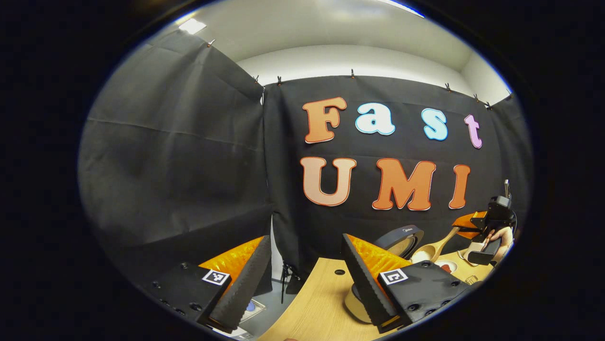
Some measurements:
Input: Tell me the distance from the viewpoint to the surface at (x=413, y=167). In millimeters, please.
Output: Around 666 mm.
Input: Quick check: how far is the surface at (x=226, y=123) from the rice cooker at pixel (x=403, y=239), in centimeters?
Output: Somewhere around 85.0 cm.
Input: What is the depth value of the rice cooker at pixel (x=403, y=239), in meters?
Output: Somewhere near 0.294 m.
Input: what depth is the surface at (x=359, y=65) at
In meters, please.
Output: That's 0.795 m.
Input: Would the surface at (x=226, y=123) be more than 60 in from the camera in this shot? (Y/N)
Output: N
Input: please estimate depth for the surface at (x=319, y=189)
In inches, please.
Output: Looks like 34.1 in.
